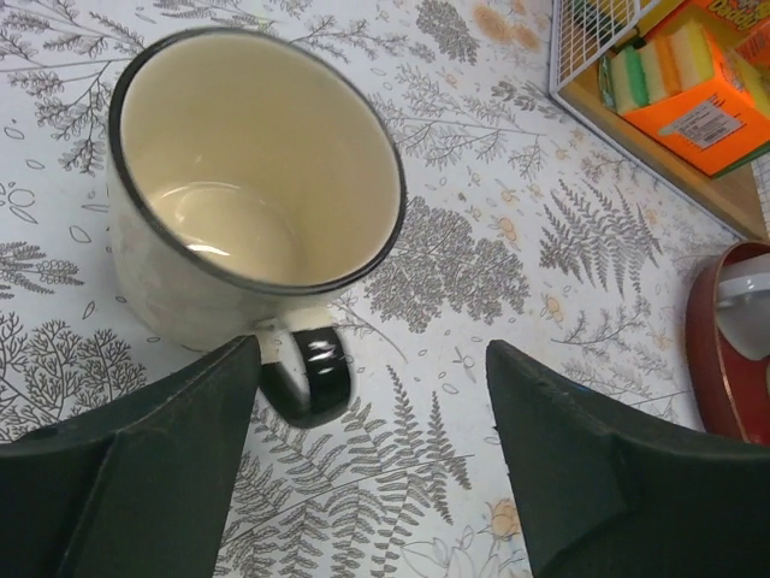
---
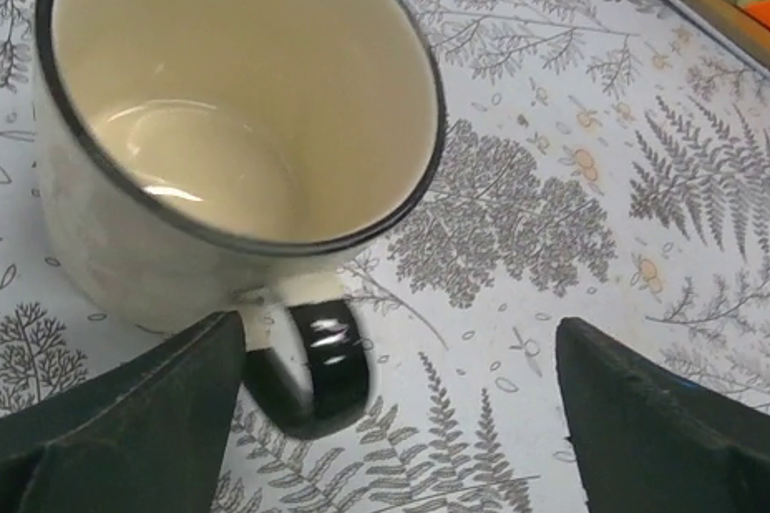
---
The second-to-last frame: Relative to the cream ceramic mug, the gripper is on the right.
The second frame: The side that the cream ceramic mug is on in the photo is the left.
